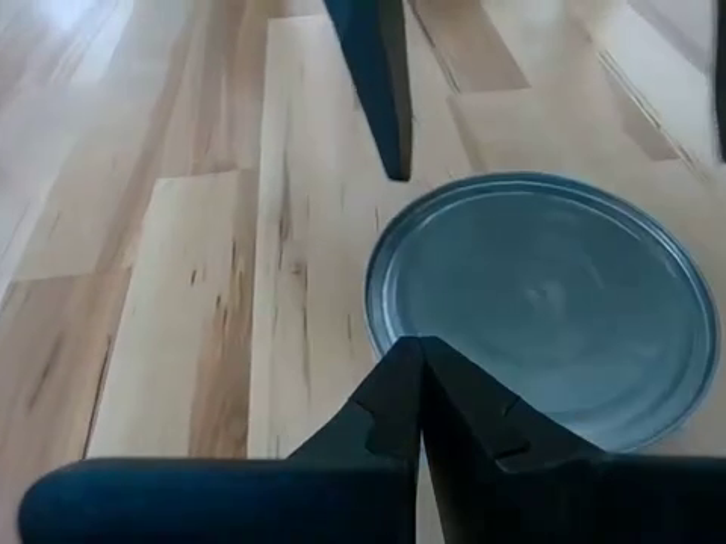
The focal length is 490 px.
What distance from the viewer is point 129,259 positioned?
0.598 feet

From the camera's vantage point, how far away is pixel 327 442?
0.201 feet

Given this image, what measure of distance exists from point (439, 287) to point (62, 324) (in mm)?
126

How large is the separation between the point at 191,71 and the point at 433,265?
0.201 meters

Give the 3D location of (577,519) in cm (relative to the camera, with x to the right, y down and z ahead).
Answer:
(1.8, 2.0, 3.9)

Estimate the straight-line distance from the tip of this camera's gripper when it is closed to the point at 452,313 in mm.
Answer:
25

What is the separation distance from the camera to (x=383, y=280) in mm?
130

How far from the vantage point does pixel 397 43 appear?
5.05 inches

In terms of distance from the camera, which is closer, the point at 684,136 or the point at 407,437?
the point at 407,437

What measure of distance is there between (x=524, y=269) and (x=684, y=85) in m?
0.179

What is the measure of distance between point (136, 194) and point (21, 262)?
0.048 metres

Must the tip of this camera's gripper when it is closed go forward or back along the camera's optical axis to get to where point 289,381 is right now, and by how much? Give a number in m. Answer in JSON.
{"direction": "forward", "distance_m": 0.039}

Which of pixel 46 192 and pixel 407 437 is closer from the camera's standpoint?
pixel 407 437

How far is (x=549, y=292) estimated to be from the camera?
0.431 ft

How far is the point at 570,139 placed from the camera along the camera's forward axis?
21.3cm

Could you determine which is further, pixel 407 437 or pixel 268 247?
pixel 268 247

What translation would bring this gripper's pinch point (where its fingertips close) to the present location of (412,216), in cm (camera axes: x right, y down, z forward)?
(0.0, -3.6, 2.8)

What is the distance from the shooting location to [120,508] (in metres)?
0.036

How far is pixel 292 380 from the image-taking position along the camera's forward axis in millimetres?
148

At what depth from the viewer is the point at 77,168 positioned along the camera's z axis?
217 mm

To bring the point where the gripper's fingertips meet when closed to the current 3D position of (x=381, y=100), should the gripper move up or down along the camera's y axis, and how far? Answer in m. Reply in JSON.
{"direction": "up", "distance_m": 0.063}

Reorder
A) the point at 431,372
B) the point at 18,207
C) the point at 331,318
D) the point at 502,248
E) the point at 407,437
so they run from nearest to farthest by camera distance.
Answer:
the point at 407,437 → the point at 431,372 → the point at 502,248 → the point at 331,318 → the point at 18,207

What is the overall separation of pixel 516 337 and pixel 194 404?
3.70 inches

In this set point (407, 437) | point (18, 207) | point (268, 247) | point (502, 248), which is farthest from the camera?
point (18, 207)

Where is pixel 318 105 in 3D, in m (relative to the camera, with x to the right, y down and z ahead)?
(-0.021, -0.081, 0.240)

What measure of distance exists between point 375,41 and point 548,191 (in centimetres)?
6.3

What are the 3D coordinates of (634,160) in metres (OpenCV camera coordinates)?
(0.115, -0.047, 0.203)
